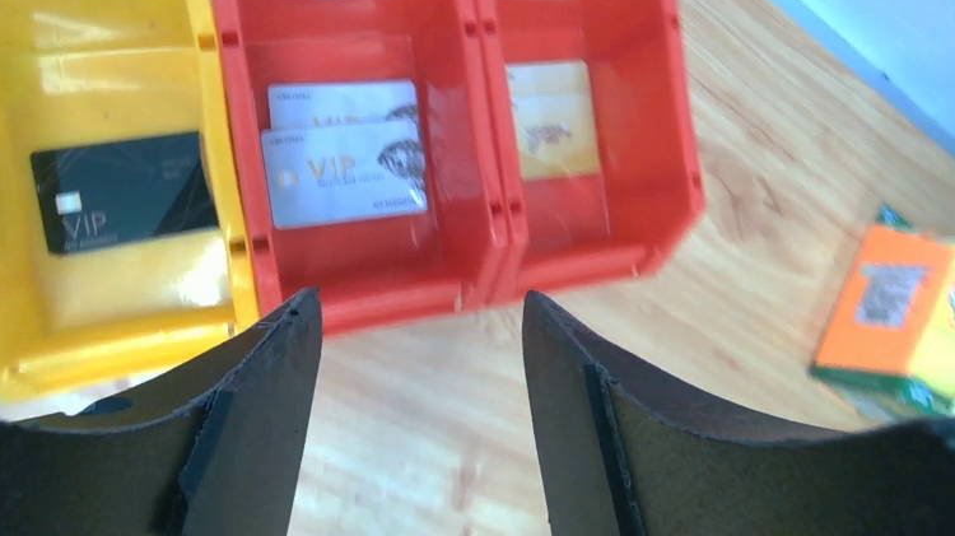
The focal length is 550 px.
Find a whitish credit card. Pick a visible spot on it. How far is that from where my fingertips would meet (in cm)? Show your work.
Where the fingertips would meet: at (420, 300), depth ≈ 14.9 cm
Whitish credit card: at (343, 169), depth ≈ 31.9 cm
Ahead = object depth − fingertip depth = 31.9 − 14.9 = 17.0 cm
Right of the fingertips ≈ -4.7 cm
Down from the fingertips ≈ -5.6 cm
Straight-line distance = √(ahead² + right² + down²) = √(17.0² + (-4.7)² + (-5.6)²) = 18.5 cm
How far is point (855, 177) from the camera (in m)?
0.444
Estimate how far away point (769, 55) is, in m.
0.420
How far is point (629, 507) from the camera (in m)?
0.072
